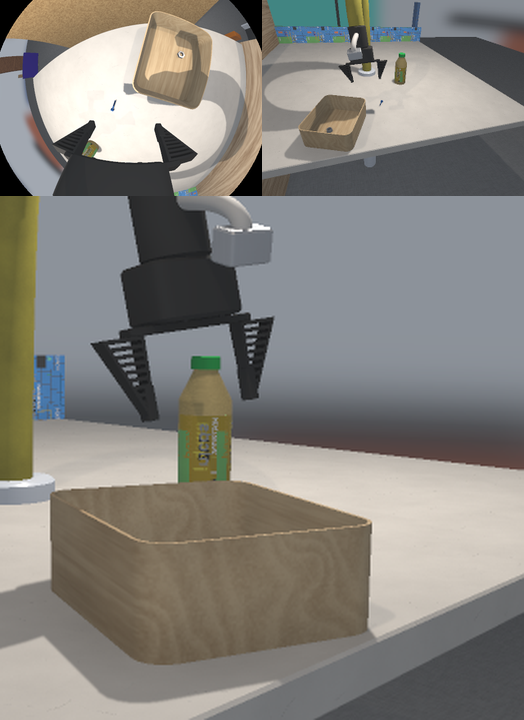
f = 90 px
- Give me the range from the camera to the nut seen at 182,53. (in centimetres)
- ~16.6 centimeters
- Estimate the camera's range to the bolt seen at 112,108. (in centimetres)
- ~22.9 centimeters
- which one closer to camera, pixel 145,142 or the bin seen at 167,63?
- The bin seen at 167,63
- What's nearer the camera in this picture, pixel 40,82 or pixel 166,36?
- Pixel 166,36
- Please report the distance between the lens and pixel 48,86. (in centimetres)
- ~26.8 centimeters
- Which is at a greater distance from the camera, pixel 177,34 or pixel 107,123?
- Pixel 107,123
